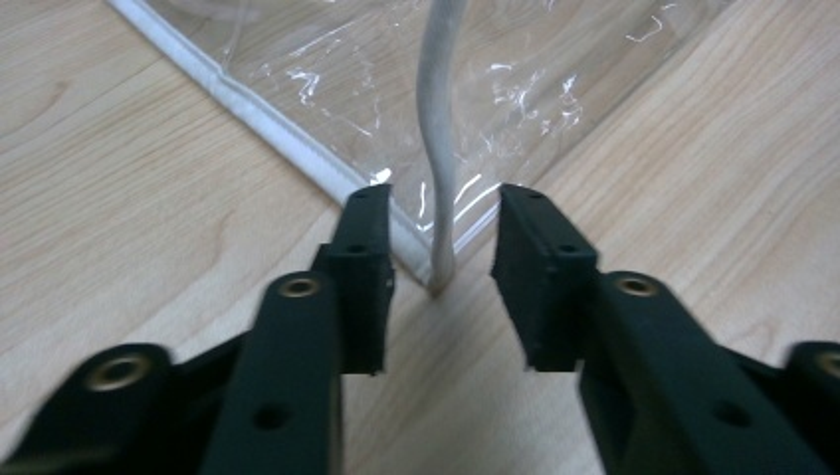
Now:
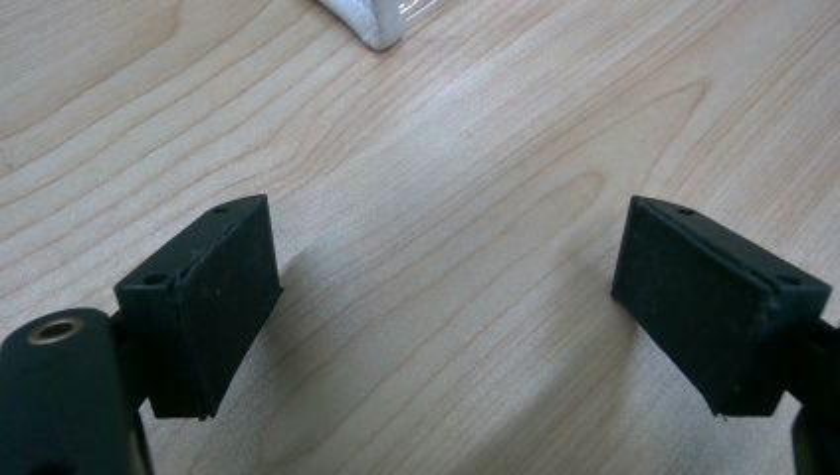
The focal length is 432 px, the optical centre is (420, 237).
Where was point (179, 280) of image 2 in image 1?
on the gripper
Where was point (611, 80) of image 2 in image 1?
hidden
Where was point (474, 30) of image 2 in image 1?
hidden
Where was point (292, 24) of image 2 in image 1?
hidden
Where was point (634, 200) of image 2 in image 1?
on the gripper
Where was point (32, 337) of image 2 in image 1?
on the gripper
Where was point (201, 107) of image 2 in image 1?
hidden
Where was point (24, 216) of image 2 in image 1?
out of view
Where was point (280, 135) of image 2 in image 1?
hidden
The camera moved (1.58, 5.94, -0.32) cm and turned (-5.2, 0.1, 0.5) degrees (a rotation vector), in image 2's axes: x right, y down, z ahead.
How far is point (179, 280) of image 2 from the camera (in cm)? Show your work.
Match in image 1: it moves with the camera, so can't triangulate
Depth by eye ≈ 6.1 cm
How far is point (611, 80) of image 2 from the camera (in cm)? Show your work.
Match in image 1: hidden, so can't triangulate
Depth by eye ≈ 12.9 cm
